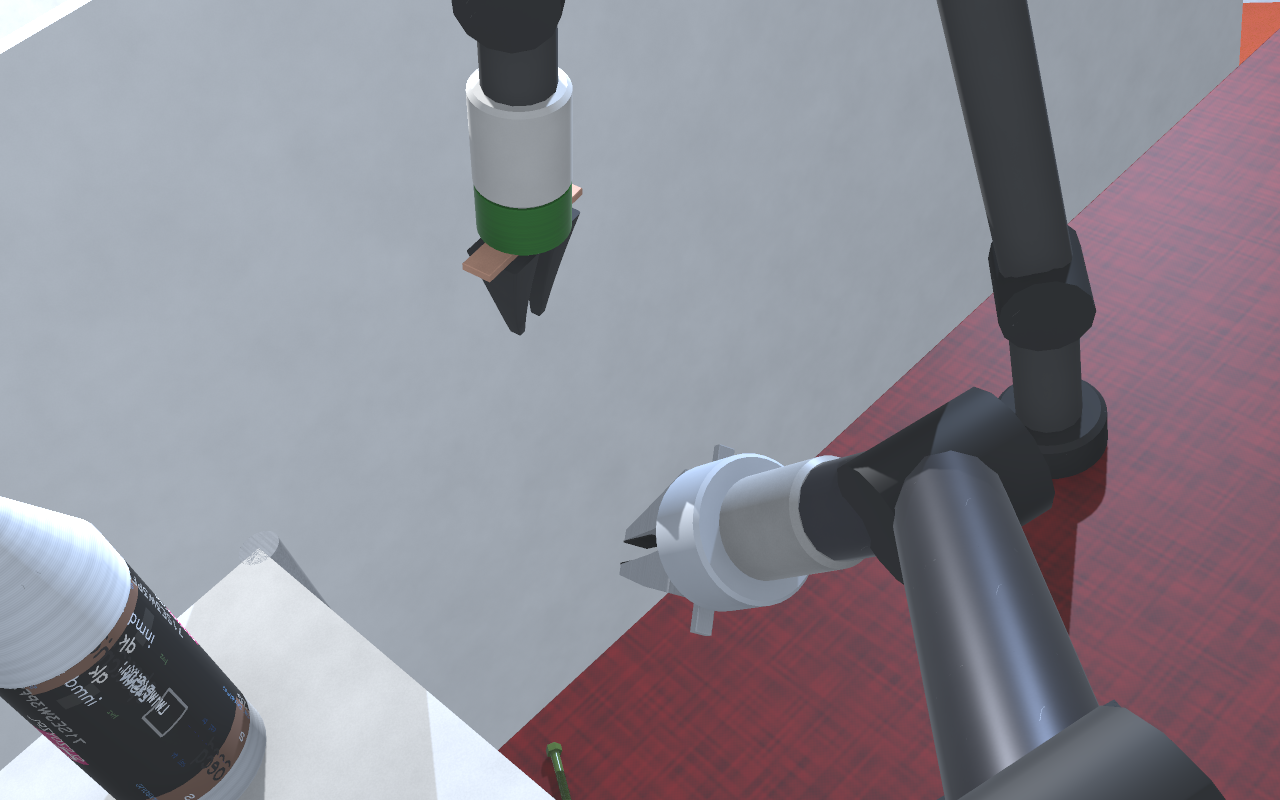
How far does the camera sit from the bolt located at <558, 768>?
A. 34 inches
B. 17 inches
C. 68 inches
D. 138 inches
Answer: A. 34 inches
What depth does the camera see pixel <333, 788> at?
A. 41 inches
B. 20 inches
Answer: B. 20 inches
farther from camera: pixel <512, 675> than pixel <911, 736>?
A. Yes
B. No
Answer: A. Yes
